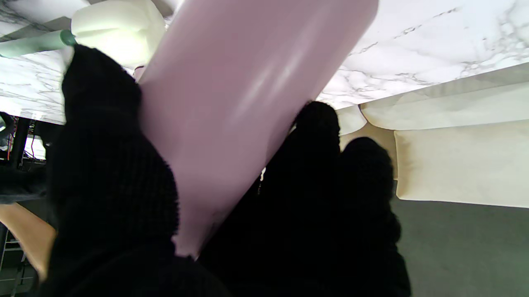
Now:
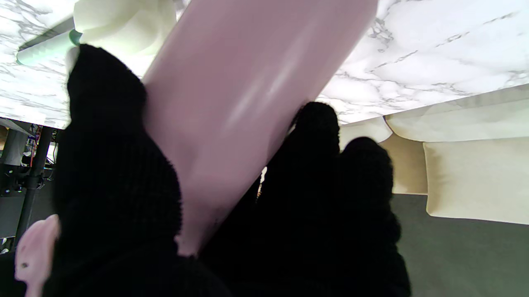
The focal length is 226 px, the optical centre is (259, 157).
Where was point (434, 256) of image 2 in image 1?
[403, 236]
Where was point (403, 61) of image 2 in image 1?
[366, 52]
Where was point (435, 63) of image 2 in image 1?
[396, 54]
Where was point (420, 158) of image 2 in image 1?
[391, 145]
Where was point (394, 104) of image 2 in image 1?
[364, 94]
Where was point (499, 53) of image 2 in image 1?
[451, 45]
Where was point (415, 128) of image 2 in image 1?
[386, 117]
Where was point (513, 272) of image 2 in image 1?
[471, 248]
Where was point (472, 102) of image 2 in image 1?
[437, 91]
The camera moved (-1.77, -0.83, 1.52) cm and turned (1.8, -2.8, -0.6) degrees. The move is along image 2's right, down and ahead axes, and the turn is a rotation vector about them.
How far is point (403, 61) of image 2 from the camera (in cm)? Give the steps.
In image 1: (366, 52)
Lens distortion: small
With the camera's turn undone = (366, 52) rotated by (-1.8, 2.8, 0.6) degrees = (379, 59)
Disparity in x = 379 - 403 = -24 px
Pixels from centre = 379 - 259 = 120 px
Depth = (focal length * move right - pixels from centre * move ahead) / disparity = (226 * (-1.77) - 120 * 1.52) / (-24) = (-400.02 - 182.4) / (-24) = -582.42 / (-24) = 24.3 cm
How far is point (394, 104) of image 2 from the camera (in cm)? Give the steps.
In image 1: (364, 94)
Lens distortion: small
With the camera's turn undone = (364, 94) rotated by (-1.8, 2.8, 0.6) degrees = (377, 101)
Disparity in x = 377 - 394 = -17 px
Pixels from centre = 377 - 259 = 118 px
Depth = (focal length * move right - pixels from centre * move ahead) / disparity = (226 * (-1.77) - 118 * 1.52) / (-17) = (-400.02 - 179.36) / (-17) = -579.38 / (-17) = 34.1 cm
